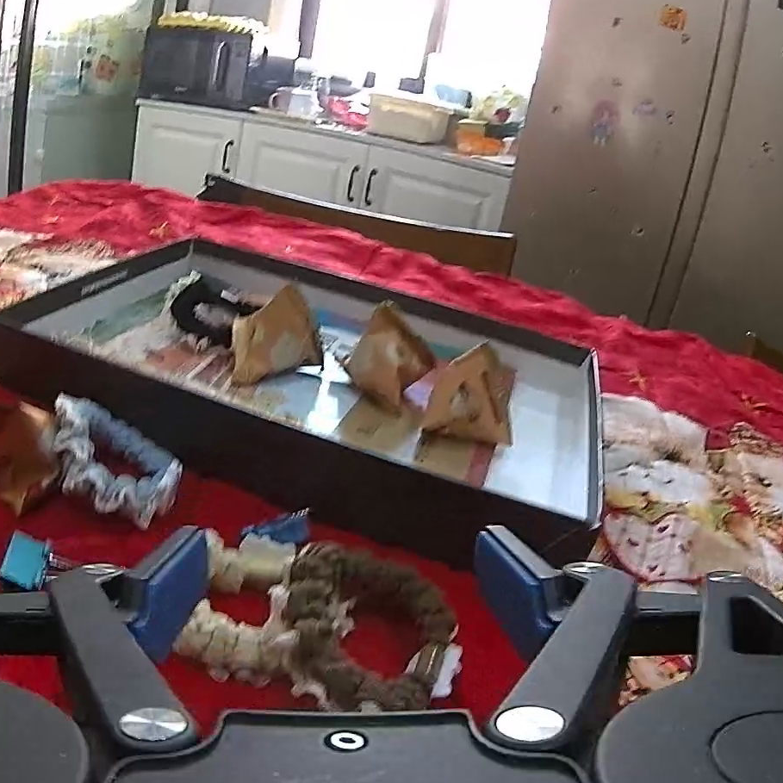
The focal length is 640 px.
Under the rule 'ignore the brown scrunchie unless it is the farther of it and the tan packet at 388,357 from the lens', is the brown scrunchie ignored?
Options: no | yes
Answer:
yes
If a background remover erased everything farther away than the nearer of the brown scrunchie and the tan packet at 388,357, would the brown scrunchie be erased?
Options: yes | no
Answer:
no
